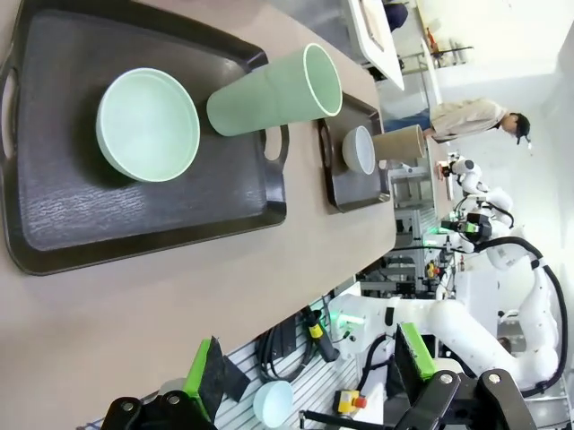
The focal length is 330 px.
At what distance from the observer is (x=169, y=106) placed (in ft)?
1.093

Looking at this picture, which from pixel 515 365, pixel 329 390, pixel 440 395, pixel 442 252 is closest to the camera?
pixel 440 395

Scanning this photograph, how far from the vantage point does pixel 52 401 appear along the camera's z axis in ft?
0.724

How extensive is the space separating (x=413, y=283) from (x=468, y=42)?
312.9cm

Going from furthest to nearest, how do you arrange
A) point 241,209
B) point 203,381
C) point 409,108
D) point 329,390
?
point 409,108, point 329,390, point 241,209, point 203,381

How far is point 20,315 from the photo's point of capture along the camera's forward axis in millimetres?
213

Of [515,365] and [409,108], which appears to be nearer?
[515,365]

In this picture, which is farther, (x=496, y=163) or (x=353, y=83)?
(x=496, y=163)

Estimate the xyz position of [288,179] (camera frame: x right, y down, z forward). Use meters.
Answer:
(0.013, -0.076, 0.585)

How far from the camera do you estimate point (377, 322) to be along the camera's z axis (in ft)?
3.161

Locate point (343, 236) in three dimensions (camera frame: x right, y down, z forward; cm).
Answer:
(14.5, 3.3, 74.9)

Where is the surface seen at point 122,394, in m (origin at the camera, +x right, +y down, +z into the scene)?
(-0.176, 0.192, 0.296)

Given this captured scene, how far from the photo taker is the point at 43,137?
0.791ft

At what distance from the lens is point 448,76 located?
3.244m

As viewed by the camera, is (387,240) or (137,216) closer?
(137,216)

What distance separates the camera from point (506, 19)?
2840 mm

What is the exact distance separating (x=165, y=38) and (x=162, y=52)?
0.024 metres

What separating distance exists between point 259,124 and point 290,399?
0.665 meters

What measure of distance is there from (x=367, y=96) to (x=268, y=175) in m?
0.589

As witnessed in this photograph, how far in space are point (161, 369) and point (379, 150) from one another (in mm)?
710

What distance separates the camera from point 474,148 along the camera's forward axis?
3651mm

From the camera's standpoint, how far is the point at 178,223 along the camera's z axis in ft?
1.280

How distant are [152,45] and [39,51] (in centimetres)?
15.9
